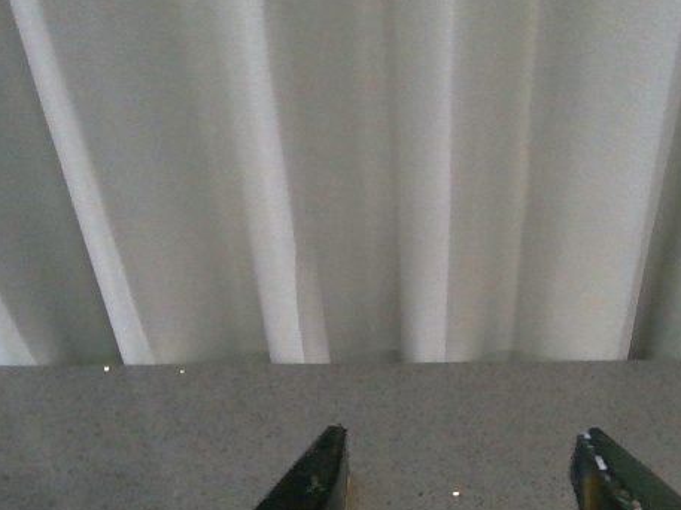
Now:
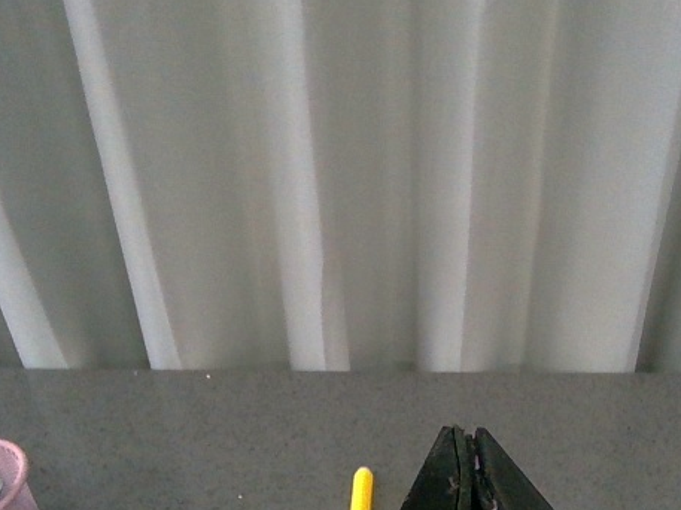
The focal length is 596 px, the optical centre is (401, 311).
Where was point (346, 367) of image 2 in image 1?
[326, 359]
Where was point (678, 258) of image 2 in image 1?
[673, 240]
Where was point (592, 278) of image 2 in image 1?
[582, 262]
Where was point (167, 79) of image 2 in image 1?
[121, 59]
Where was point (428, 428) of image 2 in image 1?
[410, 424]
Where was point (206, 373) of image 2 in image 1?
[180, 368]
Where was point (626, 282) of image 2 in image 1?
[617, 267]
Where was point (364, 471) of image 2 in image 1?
hidden
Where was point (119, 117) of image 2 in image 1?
[71, 100]
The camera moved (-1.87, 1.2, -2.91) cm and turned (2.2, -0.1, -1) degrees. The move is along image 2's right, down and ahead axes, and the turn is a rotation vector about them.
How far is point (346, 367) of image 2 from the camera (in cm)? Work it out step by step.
Match in image 1: (326, 359)
Lens distortion: small
With the camera's turn undone = (326, 359) rotated by (-2.2, 0.1, 1) degrees = (326, 381)
Parallax in x = 326 - 346 = -20 px
Pixels from centre = 326 - 401 = -75 px
Depth = (focal length × move right - pixels from centre × move ahead) / parallax = (596 × (-1.87) - (-75) × (-2.91)) / (-20) = (-1114.52 - 218.25) / (-20) = -1332.77 / (-20) = 66.6 cm
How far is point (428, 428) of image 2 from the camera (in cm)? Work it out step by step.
Match in image 1: (410, 424)
Lens distortion: small
With the camera's turn undone = (410, 424) rotated by (-2.2, 0.1, 1) degrees = (409, 448)
Parallax in y = 448 - 428 = 20 px
Pixels from centre = 448 - 311 = 137 px
Depth = (focal length × move down - pixels from centre × move ahead) / parallax = (596 × 1.2 - 137 × (-2.91)) / 20 = (715.2 - (-398.67)) / 20 = 1113.87 / 20 = 55.7 cm
